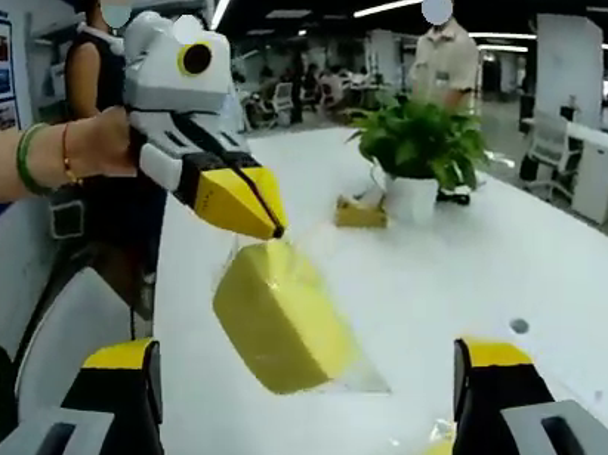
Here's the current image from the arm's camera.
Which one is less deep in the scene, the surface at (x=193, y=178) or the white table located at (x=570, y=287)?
surface at (x=193, y=178)

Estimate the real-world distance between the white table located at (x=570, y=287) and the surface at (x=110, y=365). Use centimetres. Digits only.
77.6

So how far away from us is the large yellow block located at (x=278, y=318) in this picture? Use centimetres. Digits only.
16.5

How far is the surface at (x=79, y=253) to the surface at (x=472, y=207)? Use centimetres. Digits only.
237.3

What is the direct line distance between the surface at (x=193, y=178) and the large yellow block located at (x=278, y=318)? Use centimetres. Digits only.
9.2

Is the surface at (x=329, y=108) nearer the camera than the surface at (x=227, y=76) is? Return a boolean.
False

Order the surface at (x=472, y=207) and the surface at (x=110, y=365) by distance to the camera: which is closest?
surface at (x=110, y=365)

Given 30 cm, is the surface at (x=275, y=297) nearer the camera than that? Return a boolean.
True

